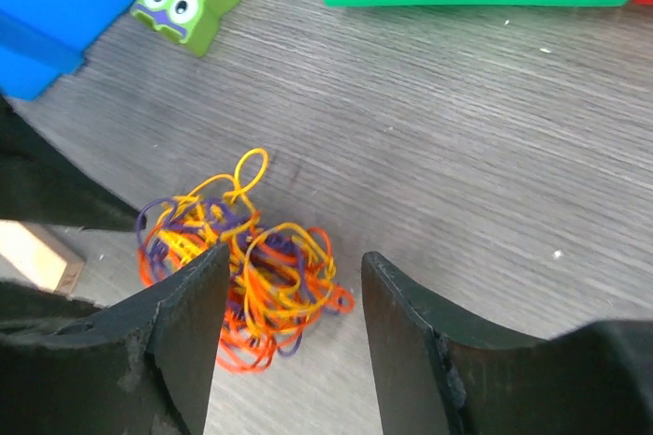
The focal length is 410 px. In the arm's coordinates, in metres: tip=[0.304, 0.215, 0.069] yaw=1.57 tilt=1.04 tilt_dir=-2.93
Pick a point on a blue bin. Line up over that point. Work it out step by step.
Blue bin: at (30, 28)
Spot straight below the gripper: (330, 258)
Offset right in the picture ≈ -0.169 m
Offset up in the picture ≈ 0.131 m
Picture right, in the arm's axes = (cos(yaw), sin(yaw)) = (cos(1.57), sin(1.57)) = (0.001, 1.000)
Picture up, in the arm's axes = (-sin(yaw), cos(yaw)) = (-1.000, 0.001)
Move = offset right × picture right + offset up × picture up = -0.169 × (0.001, 1.000) + 0.131 × (-1.000, 0.001) = (-0.131, -0.169) m
Goal = tip + move = (0.304, 0.215) + (-0.131, -0.169) = (0.173, 0.046) m
Distance to move = √((-0.131)² + (-0.169)²) = 0.214 m
Already lined up (within 0.02 m)? 0.214 ≥ 0.02, so no
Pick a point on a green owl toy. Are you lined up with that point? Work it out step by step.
Green owl toy: at (179, 9)
Spot straight below the gripper: (330, 258)
Offset right in the picture ≈ -0.084 m
Offset up in the picture ≈ 0.139 m
Picture right, in the arm's axes = (cos(yaw), sin(yaw)) = (cos(1.57), sin(1.57)) = (0.001, 1.000)
Picture up, in the arm's axes = (-sin(yaw), cos(yaw)) = (-1.000, 0.001)
Move = offset right × picture right + offset up × picture up = -0.084 × (0.001, 1.000) + 0.139 × (-1.000, 0.001) = (-0.139, -0.084) m
Goal = tip + move = (0.304, 0.215) + (-0.139, -0.084) = (0.165, 0.131) m
Distance to move = √((-0.139)² + (-0.084)²) = 0.162 m
Lined up (within 0.02 m)? 0.162 ≥ 0.02, so no
